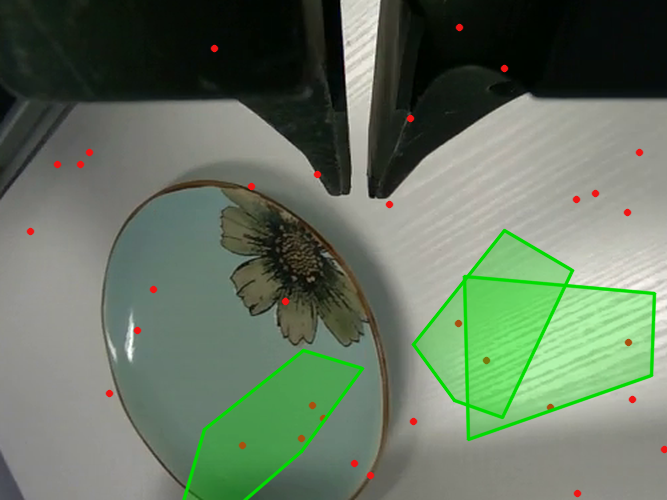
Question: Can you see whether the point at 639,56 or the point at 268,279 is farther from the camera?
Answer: the point at 268,279

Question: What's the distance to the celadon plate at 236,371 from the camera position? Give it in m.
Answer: 0.303 metres

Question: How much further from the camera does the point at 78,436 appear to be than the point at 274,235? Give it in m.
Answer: 0.139 metres

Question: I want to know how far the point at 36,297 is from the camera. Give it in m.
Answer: 0.397 metres

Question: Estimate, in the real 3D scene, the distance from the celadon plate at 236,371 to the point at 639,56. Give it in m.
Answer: 0.292 metres

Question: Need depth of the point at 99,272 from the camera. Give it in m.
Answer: 0.354 metres

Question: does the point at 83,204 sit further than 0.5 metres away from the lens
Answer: no

